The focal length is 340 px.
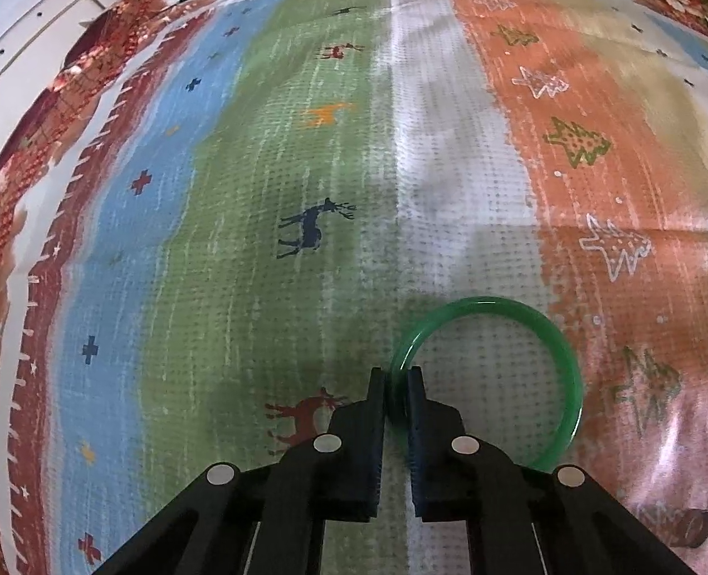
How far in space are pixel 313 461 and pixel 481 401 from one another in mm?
68

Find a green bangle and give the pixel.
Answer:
(550,330)

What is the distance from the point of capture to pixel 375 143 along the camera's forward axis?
6.49 inches

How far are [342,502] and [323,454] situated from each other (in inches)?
0.53

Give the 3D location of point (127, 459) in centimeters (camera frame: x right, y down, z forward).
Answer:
(-11.1, 7.9, 12.2)

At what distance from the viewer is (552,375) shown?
11.0 centimetres

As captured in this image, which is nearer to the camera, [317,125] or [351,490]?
[351,490]

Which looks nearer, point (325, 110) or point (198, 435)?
point (198, 435)

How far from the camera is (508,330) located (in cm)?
12.0

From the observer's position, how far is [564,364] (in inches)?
4.29

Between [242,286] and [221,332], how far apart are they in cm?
2.2

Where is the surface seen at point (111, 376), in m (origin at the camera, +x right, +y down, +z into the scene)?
(-0.128, 0.044, 0.141)

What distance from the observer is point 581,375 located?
0.351ft

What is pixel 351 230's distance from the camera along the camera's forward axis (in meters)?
0.145

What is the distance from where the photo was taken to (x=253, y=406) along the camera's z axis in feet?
0.405

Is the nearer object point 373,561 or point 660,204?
point 373,561

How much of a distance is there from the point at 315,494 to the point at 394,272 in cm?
9.0

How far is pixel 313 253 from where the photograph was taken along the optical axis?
0.473 feet
